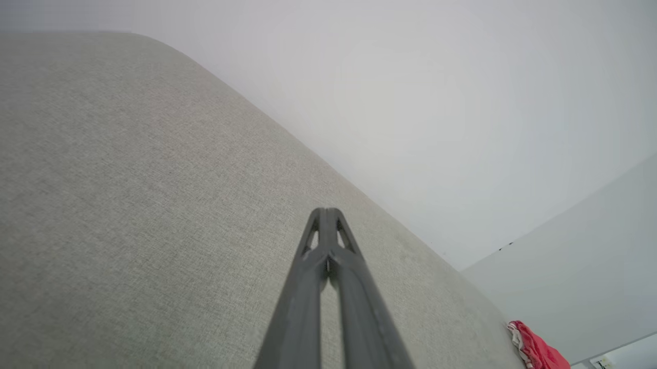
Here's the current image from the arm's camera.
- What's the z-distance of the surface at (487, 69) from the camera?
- around 518 millimetres
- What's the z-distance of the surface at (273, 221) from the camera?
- around 261 millimetres
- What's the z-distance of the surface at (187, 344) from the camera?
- around 158 millimetres
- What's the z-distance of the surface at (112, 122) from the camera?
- around 222 millimetres
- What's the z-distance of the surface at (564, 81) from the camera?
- around 504 millimetres
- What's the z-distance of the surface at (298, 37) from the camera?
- around 510 millimetres
